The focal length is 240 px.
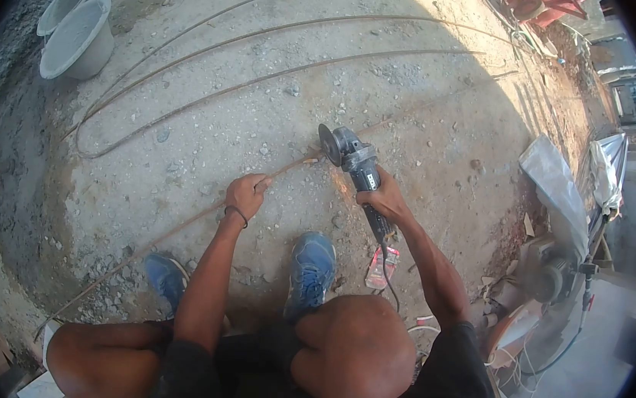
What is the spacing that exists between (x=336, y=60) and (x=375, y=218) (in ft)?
1.388

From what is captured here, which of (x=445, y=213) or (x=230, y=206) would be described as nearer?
(x=230, y=206)

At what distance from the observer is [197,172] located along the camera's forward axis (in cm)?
49.6

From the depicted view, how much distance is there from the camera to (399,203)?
1.453 feet

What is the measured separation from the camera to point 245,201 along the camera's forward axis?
1.469ft

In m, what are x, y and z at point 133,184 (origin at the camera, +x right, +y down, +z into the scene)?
(-0.447, -0.039, 0.441)

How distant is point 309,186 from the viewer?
0.566 metres

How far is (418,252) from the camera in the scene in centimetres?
41.2

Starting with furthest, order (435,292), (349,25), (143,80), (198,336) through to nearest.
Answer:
(349,25) > (143,80) > (435,292) > (198,336)

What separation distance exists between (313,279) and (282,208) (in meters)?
0.178

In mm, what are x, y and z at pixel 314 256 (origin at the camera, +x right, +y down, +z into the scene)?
(-7, 125, 501)

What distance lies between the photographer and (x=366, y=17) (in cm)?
56.0

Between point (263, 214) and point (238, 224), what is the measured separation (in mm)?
109

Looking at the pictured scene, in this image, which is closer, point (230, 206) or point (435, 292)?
point (435, 292)

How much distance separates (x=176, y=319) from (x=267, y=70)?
22.55 inches

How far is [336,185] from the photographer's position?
585 millimetres

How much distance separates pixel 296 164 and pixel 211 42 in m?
0.407

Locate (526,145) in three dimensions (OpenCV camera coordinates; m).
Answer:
(0.972, -0.259, 0.749)

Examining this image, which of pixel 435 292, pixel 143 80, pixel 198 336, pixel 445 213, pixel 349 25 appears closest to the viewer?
pixel 198 336

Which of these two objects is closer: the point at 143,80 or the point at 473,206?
the point at 143,80

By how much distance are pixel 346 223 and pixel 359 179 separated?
16.0 centimetres

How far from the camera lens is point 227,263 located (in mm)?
383

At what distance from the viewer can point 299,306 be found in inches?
18.75
